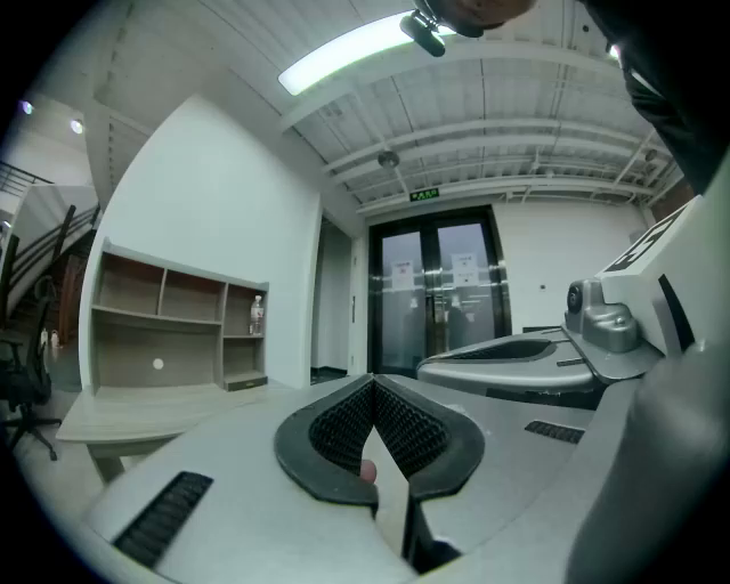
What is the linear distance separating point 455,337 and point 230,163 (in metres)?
2.779

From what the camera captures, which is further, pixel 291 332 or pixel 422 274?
pixel 422 274

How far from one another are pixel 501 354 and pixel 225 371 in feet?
3.961

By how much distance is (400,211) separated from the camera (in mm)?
2483

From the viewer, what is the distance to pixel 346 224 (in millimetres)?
2106

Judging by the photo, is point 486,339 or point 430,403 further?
point 486,339

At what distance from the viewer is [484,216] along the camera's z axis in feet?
6.798

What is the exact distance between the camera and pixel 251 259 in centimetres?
100.3

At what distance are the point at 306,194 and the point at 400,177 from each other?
1035 mm

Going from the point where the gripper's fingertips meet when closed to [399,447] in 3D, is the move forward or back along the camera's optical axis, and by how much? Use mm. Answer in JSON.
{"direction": "back", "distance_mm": 35}

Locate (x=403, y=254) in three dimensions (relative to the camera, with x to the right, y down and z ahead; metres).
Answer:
(0.514, -0.559, 2.525)

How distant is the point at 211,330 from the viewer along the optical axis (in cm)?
73.4

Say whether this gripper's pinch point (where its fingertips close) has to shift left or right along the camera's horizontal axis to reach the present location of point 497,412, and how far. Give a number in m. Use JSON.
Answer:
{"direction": "right", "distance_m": 0.042}

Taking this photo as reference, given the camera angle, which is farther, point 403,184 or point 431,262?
point 431,262

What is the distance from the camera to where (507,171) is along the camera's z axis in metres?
1.616

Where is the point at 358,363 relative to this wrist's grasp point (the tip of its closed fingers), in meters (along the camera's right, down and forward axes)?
(-0.144, 0.900, 2.100)

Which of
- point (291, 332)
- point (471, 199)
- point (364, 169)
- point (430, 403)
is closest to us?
point (430, 403)

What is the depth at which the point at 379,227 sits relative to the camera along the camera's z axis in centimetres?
274.0

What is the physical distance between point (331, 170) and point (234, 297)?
1830mm

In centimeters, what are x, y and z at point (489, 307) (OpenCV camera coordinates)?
(153.1, 19.3, 192.5)

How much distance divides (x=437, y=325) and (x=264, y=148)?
2621 millimetres

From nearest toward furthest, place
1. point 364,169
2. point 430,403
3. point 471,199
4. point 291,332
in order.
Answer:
point 430,403, point 291,332, point 364,169, point 471,199

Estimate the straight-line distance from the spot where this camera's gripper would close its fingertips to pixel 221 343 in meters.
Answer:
0.981

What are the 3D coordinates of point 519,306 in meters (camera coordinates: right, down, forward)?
(1.787, 0.168, 1.667)

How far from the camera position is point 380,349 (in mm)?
2447

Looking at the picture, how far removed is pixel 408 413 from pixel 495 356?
0.088 meters

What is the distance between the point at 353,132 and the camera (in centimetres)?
138.5
